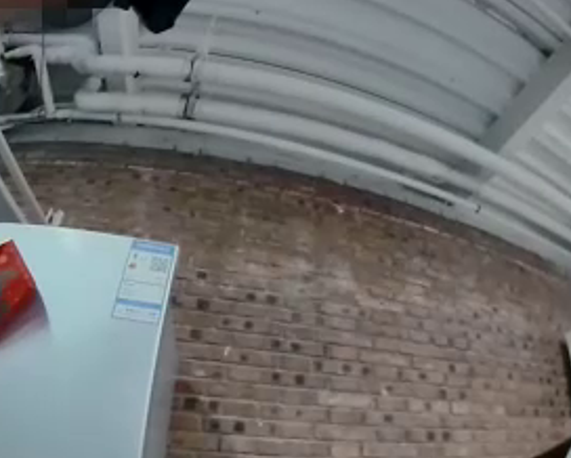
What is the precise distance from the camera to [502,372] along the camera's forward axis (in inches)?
49.44

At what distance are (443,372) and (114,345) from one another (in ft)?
4.195

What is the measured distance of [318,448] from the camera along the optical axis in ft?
2.767

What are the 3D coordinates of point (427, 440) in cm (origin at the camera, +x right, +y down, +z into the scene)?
(55.7, 74.8, 95.1)

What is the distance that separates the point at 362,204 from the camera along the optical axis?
1.645 meters

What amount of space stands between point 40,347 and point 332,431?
912mm

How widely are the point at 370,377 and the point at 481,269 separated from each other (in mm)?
1036

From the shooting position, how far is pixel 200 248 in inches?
48.12

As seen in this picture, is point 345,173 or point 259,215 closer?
point 259,215

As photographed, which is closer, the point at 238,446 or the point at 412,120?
the point at 238,446

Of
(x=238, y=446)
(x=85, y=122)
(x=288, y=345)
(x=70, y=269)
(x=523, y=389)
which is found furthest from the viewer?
(x=85, y=122)

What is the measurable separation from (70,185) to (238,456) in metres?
1.316

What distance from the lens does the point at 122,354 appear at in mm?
352

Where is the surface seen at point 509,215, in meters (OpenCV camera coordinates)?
(1.369, -0.168, 1.828)

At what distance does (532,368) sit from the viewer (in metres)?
1.335

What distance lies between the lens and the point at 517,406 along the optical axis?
1163mm

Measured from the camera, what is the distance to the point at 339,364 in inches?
41.55

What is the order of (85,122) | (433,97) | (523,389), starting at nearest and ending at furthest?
1. (523,389)
2. (85,122)
3. (433,97)

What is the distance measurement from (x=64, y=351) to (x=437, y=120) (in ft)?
6.561

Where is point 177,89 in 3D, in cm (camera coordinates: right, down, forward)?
(-45.7, -63.3, 141.2)

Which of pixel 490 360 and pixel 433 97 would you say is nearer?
pixel 490 360

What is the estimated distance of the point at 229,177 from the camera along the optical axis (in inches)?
59.94

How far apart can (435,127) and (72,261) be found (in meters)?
1.495
